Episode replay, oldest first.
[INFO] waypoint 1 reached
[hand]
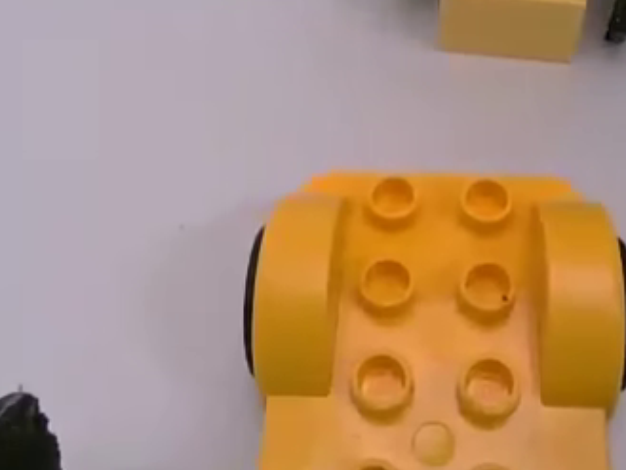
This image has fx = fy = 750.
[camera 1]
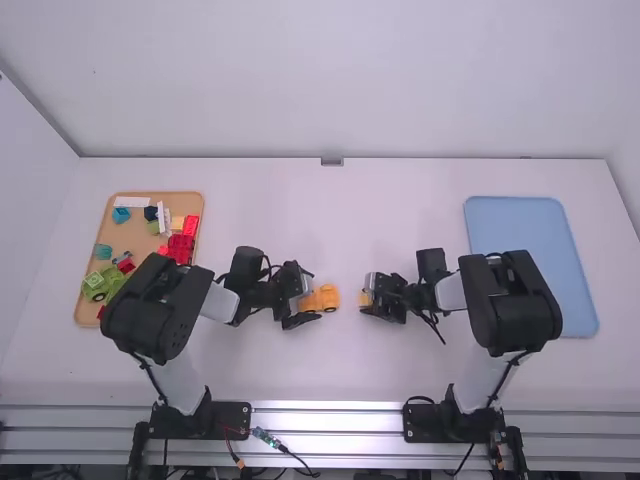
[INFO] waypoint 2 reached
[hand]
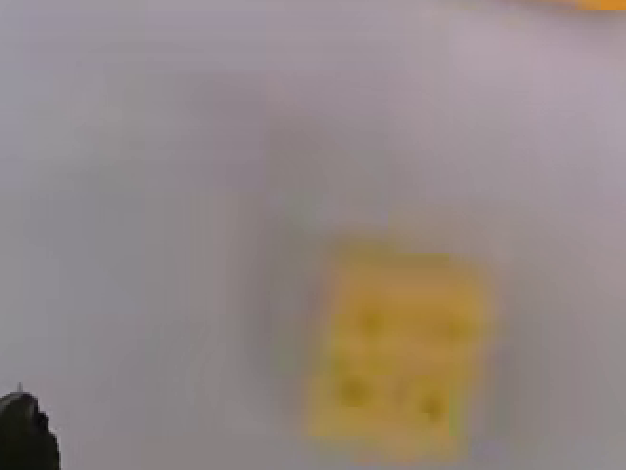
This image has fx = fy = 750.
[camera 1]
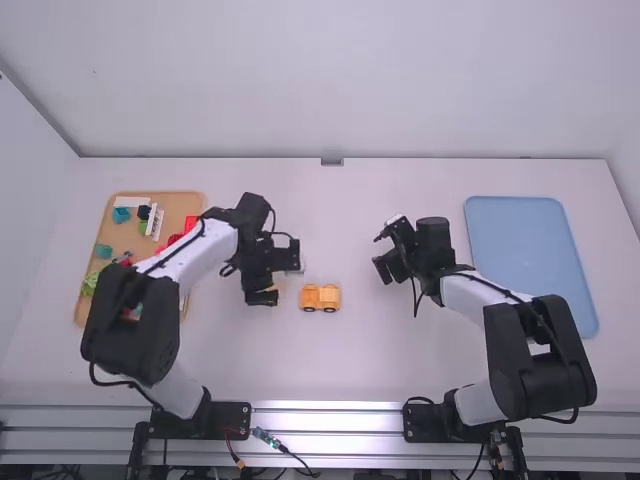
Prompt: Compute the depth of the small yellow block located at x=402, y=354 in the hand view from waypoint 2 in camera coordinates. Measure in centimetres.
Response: 15.6 cm

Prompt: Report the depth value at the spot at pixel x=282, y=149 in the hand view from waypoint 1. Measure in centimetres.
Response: 16.5 cm

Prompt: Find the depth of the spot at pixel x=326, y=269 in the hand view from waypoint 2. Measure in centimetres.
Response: 16.6 cm

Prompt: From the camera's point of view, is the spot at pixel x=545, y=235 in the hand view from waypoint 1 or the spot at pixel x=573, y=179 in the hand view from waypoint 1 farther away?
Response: The spot at pixel x=573, y=179 in the hand view from waypoint 1

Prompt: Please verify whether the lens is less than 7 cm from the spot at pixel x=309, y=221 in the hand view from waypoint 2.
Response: No

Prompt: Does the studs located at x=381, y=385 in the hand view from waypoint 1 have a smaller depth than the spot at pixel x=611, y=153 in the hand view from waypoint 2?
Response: Yes

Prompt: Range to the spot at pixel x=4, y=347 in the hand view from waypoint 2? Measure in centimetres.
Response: 17.7 cm

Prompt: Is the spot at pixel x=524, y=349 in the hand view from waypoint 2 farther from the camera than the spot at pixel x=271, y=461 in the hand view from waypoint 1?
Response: Yes

